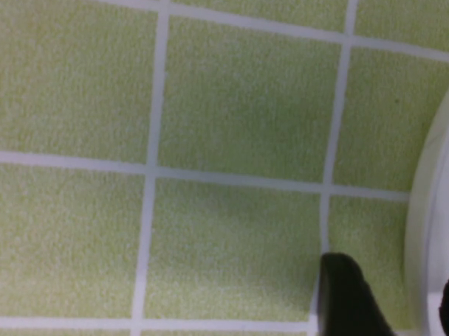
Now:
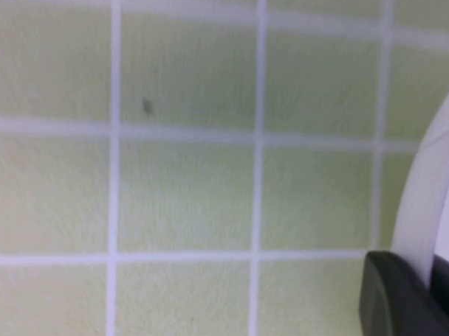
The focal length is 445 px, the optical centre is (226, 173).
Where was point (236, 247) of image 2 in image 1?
[304, 175]
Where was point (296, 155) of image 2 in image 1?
[393, 65]
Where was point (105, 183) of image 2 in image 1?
[147, 75]
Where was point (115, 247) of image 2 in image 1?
[155, 159]
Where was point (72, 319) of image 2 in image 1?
[96, 243]
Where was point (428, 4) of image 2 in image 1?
out of view
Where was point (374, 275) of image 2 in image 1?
on the gripper
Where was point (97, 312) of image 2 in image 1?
[128, 237]
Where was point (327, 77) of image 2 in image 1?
out of view
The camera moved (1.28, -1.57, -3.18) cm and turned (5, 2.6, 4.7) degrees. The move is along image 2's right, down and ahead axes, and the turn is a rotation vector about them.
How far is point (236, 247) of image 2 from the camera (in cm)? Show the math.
Same point in image 1: (304, 175)
Lens distortion: small
Without the rotation = (304, 175) rotated by (-5, -2.6, -4.7) degrees = (285, 208)
Parallax in x = 285 - 236 = 49 px
Pixels from centre = 285 - 226 = 59 px
Depth = (focal length · move right - pixels from centre · move ahead) / parallax = (445 · 1.28 - 59 · (-3.18)) / 49 = (569.6 - (-187.62)) / 49 = 757.22 / 49 = 15.5 cm
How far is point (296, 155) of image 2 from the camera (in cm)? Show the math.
Same point in image 1: (393, 65)
Lens distortion: small
Without the rotation = (393, 65) rotated by (-5, -2.6, -4.7) degrees = (360, 95)
Parallax in x = 360 - 296 = 64 px
Pixels from centre = 360 - 226 = 134 px
Depth = (focal length · move right - pixels from centre · move ahead) / parallax = (445 · 1.28 - 134 · (-3.18)) / 64 = (569.6 - (-426.12)) / 64 = 995.72 / 64 = 15.6 cm
